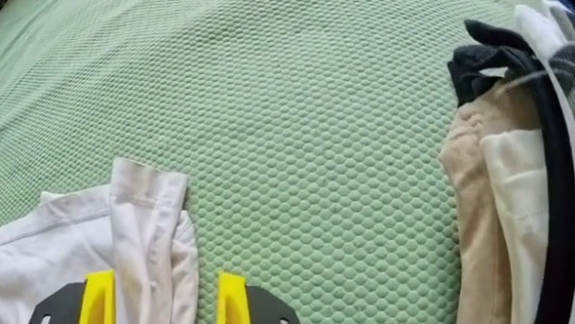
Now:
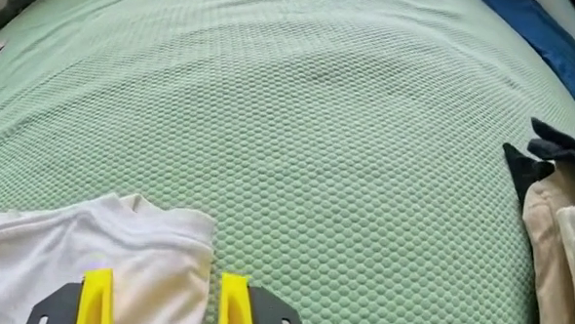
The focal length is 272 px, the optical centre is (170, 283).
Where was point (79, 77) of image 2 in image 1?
[38, 79]
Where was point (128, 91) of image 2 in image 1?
[67, 89]
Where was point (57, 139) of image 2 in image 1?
[23, 142]
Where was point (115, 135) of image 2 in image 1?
[57, 134]
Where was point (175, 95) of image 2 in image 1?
[98, 87]
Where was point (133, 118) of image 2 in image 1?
[68, 116]
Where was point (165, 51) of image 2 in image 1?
[98, 40]
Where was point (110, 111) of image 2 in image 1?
[55, 111]
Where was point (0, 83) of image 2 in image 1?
out of view
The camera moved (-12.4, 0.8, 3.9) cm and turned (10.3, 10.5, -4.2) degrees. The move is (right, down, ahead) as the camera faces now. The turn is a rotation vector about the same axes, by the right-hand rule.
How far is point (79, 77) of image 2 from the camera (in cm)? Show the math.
Same point in image 1: (38, 79)
Lens distortion: too large to triangulate
Estimated depth ≈ 30.8 cm
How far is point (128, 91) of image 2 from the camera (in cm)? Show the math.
Same point in image 1: (67, 89)
Lens distortion: too large to triangulate
Estimated depth ≈ 26.5 cm
